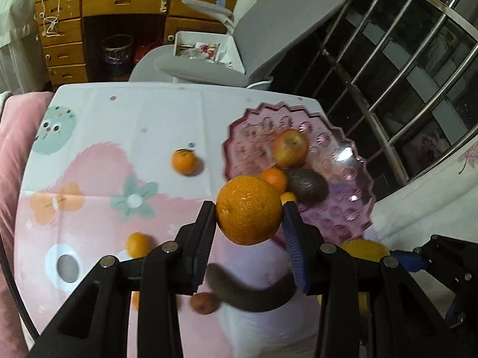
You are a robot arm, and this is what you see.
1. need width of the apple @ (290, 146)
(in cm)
Approx. 6.1 centimetres
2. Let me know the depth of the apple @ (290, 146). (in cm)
Approx. 34.2 centimetres
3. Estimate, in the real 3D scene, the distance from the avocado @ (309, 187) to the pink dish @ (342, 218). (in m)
Approx. 0.085 metres
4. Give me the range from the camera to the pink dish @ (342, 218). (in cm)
Approx. 32.3 centimetres
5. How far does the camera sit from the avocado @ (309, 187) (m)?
Approx. 0.322 metres
